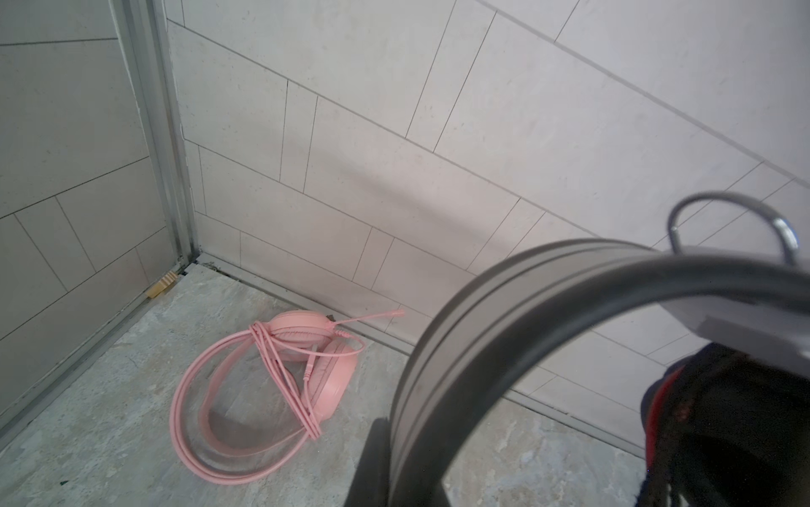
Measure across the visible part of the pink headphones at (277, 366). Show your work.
Actual span ≈ 16.0 cm
Endpoints: (248, 329), (321, 422)
Span in pixels = sqrt((321 - 248)^2 + (422 - 329)^2) = 118 px
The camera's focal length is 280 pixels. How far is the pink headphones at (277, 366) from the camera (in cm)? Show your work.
Depth = focal length * actual span / span in pixels = 280 * 16.0 / 118 = 38.0 cm
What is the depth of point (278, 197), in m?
0.435
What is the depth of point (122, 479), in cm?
31.2
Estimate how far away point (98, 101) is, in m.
0.317
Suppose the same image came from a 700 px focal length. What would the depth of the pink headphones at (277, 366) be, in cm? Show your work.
Depth = focal length * actual span / span in pixels = 700 * 16.0 / 118 = 94.9 cm
